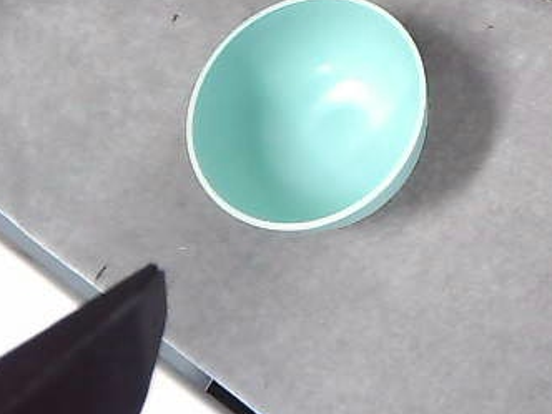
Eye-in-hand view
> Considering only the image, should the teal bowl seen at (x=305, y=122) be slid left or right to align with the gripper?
right
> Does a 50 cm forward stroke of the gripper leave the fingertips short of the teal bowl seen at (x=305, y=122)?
no
